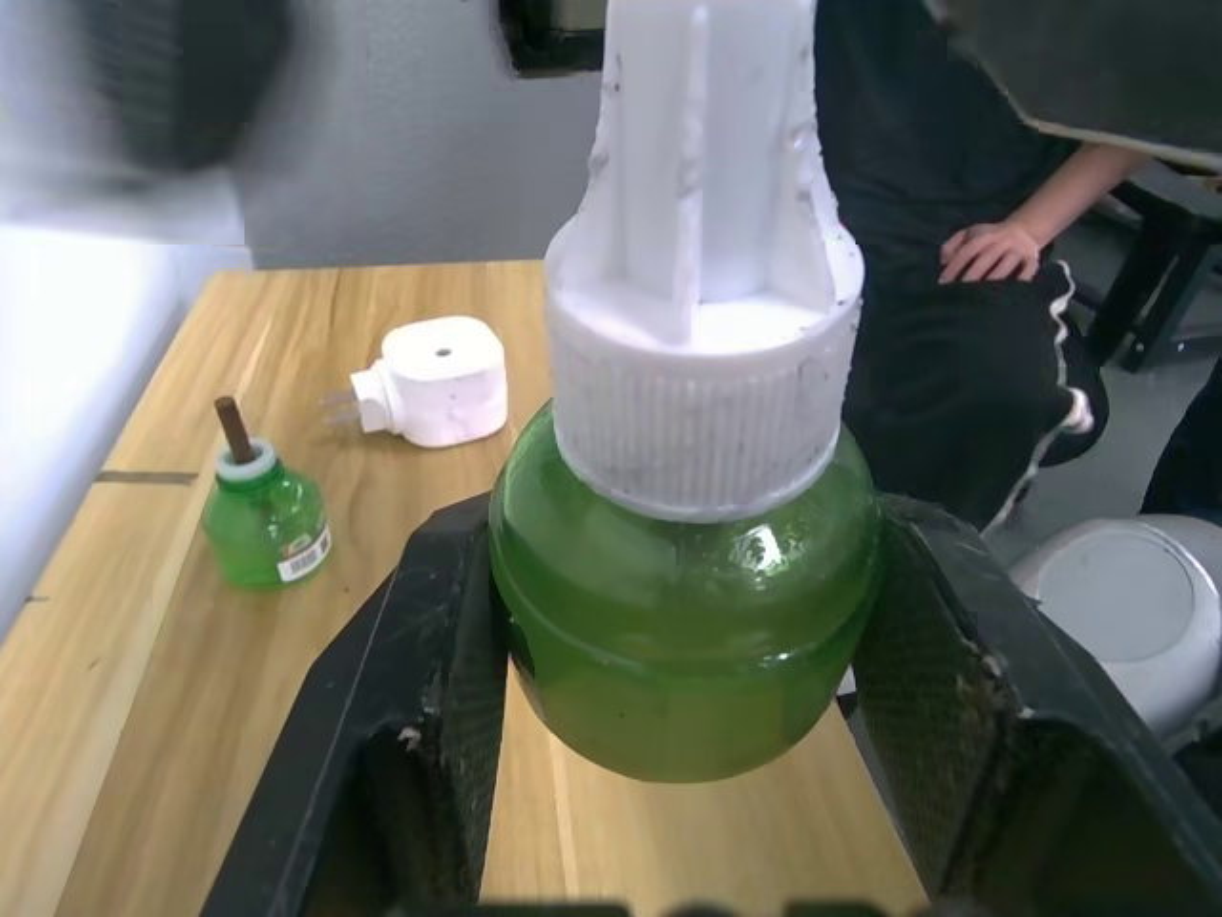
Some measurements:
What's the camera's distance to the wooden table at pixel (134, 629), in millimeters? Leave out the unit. 290
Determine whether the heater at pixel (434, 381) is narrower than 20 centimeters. Yes.
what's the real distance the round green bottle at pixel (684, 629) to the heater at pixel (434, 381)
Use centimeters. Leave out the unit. 30.7
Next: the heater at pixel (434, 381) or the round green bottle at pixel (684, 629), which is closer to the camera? round green bottle
